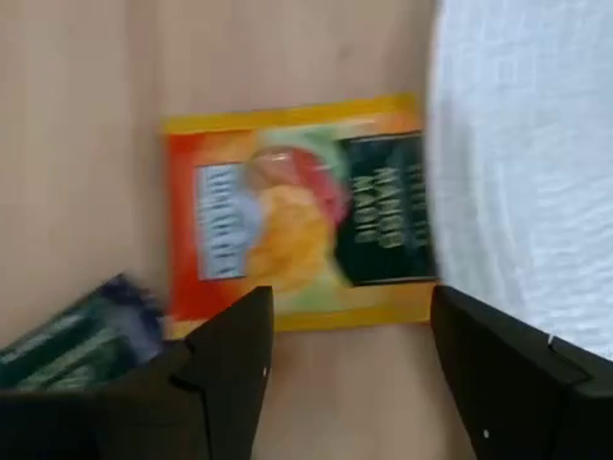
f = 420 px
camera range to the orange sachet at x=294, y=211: 126 mm
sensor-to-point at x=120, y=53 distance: 136 mm
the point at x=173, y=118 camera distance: 131 mm
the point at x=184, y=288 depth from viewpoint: 126 mm
